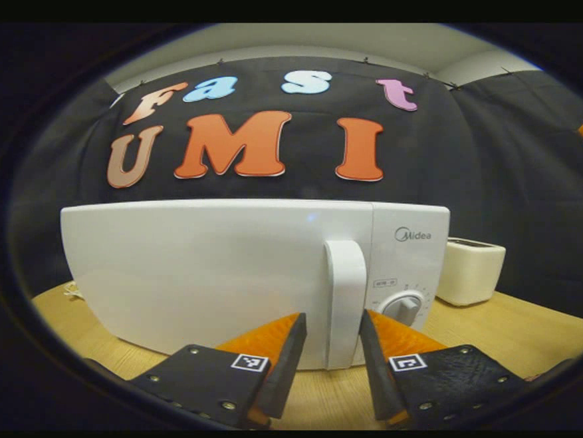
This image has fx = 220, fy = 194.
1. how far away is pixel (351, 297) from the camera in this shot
10.8 cm
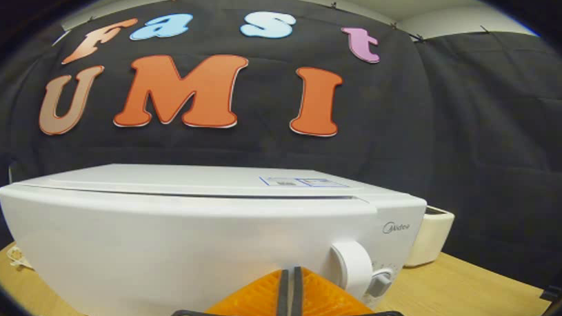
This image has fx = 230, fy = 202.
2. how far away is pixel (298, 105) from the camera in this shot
65.3 cm
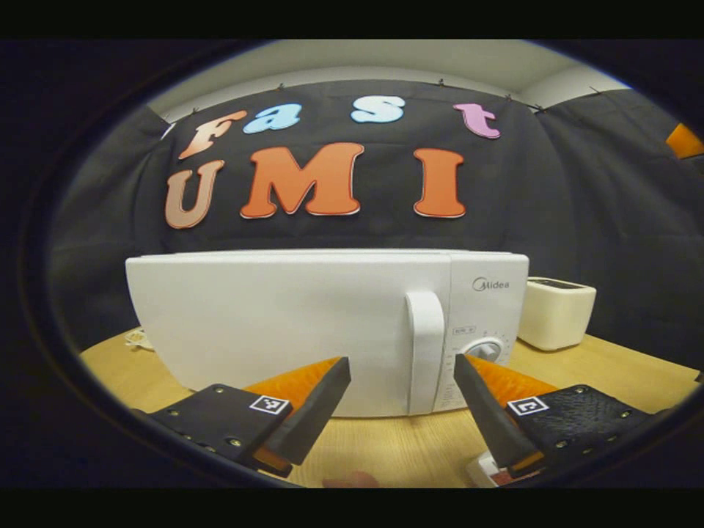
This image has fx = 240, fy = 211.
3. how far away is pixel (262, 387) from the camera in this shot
9.7 cm
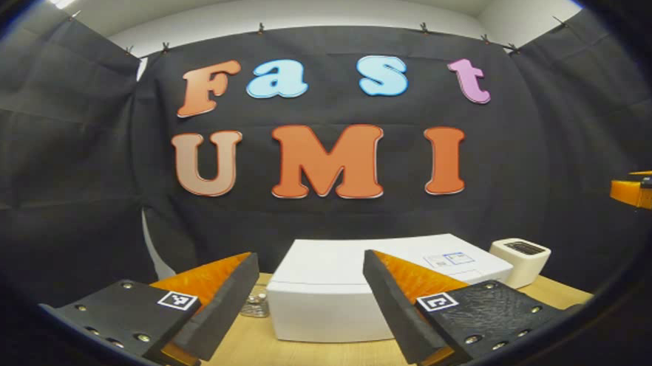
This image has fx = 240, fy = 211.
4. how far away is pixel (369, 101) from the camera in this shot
77.6 cm
